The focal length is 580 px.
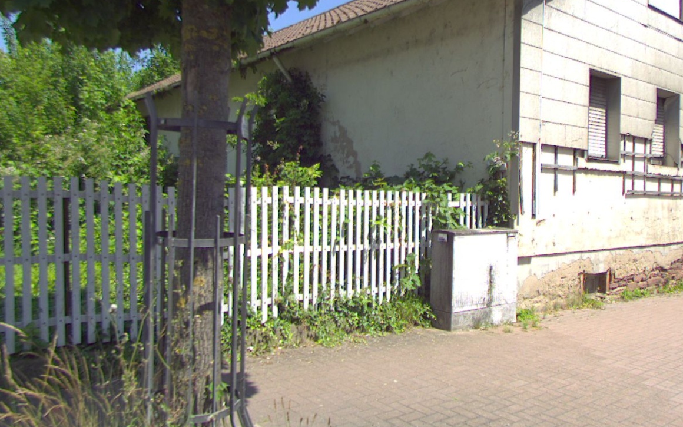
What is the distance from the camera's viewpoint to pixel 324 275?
575 cm

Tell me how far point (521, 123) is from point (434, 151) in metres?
1.44

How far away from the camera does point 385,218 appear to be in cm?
606

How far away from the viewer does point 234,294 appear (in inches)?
239

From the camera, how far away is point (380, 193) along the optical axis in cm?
621

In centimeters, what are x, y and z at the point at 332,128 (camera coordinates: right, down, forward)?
(-14, -139, 990)

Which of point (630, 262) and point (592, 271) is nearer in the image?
point (592, 271)

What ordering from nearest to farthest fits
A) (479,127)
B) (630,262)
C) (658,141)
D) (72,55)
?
(72,55)
(479,127)
(630,262)
(658,141)

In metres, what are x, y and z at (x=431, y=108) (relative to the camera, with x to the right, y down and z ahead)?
(1.25, -1.41, 8.09)

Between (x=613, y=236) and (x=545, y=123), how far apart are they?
2338mm

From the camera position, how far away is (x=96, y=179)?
12.0 m

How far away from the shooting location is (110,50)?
3.10m

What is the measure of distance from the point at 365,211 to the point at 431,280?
1.13 meters

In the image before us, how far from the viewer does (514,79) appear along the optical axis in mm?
6971

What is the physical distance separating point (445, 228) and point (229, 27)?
422 cm

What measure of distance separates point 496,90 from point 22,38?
5.63 meters

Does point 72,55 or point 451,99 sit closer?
point 72,55

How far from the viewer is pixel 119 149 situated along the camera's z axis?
1266 cm

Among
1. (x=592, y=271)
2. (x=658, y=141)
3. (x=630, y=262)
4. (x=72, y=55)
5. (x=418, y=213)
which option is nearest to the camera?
(x=72, y=55)

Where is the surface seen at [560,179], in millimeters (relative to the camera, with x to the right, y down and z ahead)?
(2876, -425, 7582)

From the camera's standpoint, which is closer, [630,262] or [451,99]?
[451,99]

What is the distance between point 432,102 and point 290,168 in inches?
91.8

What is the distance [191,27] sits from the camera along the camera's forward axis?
8.22 feet
